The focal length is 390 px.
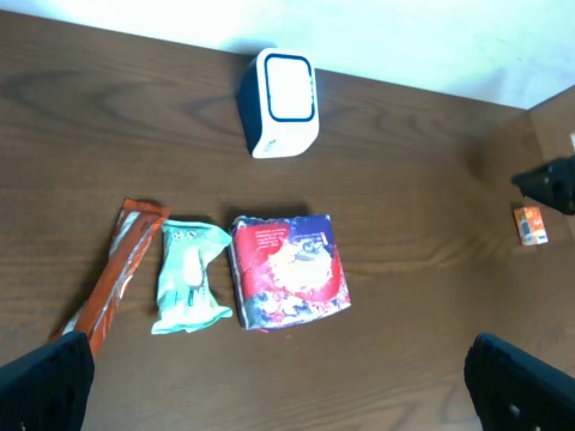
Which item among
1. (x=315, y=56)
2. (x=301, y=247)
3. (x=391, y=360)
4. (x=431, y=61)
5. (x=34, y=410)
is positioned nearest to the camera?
(x=34, y=410)

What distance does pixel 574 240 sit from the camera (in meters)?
0.93

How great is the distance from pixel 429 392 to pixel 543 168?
0.39 meters

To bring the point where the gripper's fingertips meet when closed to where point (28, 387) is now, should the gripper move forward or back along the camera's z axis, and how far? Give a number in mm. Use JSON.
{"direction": "back", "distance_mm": 24}

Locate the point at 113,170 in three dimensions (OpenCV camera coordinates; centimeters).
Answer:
(-19.5, -5.0, 43.1)

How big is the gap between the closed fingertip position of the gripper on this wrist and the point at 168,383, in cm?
35.4

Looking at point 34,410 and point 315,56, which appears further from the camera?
point 315,56

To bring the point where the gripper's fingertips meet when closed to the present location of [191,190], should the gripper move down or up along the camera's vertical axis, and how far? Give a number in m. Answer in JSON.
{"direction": "up", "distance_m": 0.064}

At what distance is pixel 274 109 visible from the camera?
0.48 metres

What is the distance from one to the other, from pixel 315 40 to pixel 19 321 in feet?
1.68

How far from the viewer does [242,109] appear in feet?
1.74

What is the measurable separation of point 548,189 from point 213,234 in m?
0.51

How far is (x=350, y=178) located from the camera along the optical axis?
611 millimetres

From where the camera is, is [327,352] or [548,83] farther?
[548,83]

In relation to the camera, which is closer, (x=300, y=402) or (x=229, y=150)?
(x=300, y=402)

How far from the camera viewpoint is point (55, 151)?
40.6cm

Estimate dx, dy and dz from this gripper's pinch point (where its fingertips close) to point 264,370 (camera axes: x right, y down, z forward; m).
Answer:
(-0.024, 0.147, 0.357)

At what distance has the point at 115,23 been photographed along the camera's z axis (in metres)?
0.47

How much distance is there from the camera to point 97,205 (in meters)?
0.41

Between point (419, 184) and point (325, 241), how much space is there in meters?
0.30

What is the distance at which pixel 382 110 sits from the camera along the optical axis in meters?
0.70

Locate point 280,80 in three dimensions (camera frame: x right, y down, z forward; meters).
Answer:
(-0.008, -0.169, 0.487)

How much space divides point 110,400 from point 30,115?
30.5cm

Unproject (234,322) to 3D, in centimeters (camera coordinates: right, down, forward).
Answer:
(-6.2, 12.5, 45.2)

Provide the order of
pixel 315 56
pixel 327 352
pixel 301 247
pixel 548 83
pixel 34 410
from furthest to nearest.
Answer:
pixel 548 83
pixel 315 56
pixel 327 352
pixel 301 247
pixel 34 410

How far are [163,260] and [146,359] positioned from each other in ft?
0.34

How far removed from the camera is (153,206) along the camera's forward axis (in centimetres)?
42.8
